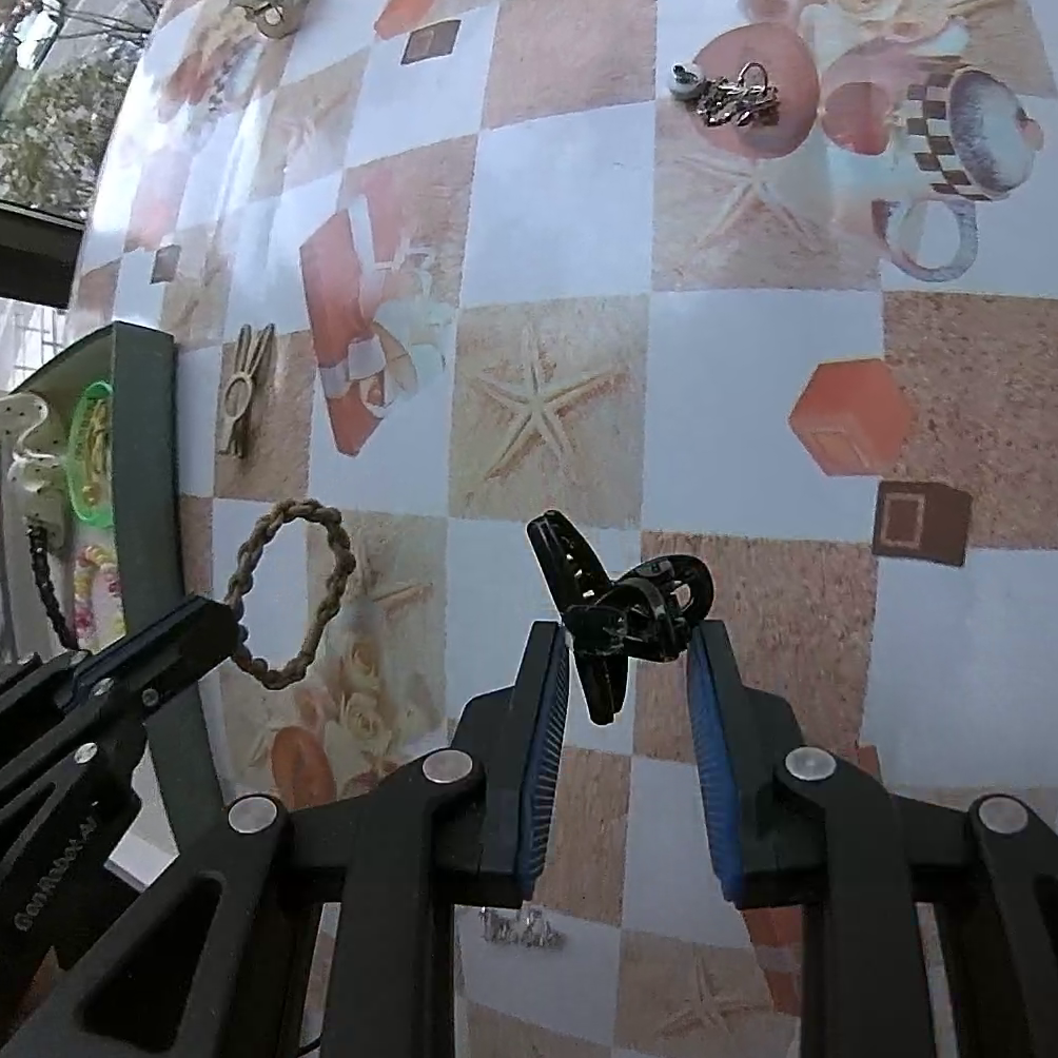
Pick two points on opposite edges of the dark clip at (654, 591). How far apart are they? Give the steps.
Physical size ≈ 2.9 cm
Edges: (563, 622), (709, 573)
Apparent size = √((709 - 563)² + (622 - 573)²) = 154 px
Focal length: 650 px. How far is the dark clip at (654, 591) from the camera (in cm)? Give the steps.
Distance from the camera = focal length · physical size / apparent size = 650 · 2.9 / 154 = 12.2 cm
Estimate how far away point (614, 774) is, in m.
0.179
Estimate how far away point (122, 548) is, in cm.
21.5
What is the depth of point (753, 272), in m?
0.169
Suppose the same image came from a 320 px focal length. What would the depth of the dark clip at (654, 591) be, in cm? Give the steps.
Distance from the camera = focal length · physical size / apparent size = 320 · 2.9 / 154 = 6.0 cm
